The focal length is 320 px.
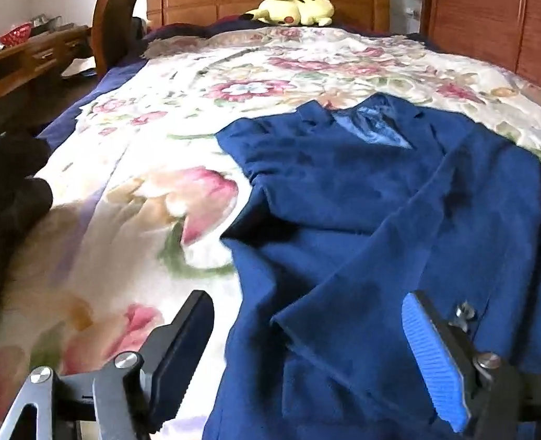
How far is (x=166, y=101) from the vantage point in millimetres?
596

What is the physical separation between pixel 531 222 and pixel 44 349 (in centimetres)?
39.6

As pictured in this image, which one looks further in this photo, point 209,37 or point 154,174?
point 209,37

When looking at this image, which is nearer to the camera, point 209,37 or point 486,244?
point 486,244

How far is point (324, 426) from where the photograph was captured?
0.385ft

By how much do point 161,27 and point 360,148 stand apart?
1.461 m

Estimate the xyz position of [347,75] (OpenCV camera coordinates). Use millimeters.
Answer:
(184, -361, 734)

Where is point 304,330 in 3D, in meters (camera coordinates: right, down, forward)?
(0.017, 0.056, 0.158)

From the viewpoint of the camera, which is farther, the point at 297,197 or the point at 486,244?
the point at 297,197

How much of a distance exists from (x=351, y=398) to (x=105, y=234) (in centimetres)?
24.9

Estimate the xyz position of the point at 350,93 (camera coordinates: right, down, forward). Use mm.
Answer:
(154, -253, 595)

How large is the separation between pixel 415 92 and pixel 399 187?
1.476 ft

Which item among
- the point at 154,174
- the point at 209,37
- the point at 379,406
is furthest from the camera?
the point at 209,37

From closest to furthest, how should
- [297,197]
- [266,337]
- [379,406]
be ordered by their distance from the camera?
[379,406], [266,337], [297,197]

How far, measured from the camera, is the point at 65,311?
0.201 meters

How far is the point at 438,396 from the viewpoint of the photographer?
0.066m

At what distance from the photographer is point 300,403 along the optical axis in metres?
0.127

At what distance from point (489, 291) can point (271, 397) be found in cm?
14.9

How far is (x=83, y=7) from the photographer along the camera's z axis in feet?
4.389

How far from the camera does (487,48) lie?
956mm

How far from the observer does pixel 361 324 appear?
0.164m

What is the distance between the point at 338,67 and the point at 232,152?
25.74 inches

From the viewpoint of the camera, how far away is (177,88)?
0.675 m
